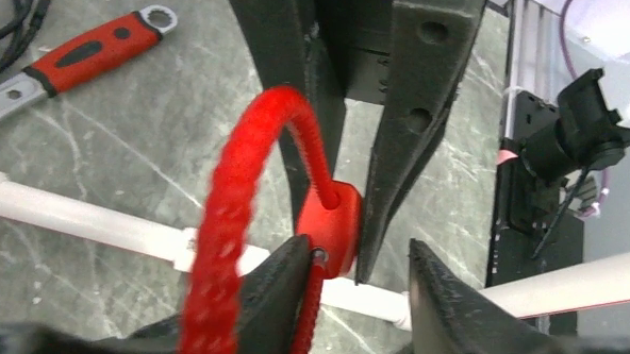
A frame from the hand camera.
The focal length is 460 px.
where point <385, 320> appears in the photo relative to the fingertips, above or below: Below
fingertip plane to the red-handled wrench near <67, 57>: 23.3 centimetres
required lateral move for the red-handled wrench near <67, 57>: Left
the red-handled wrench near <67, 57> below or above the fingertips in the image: Above
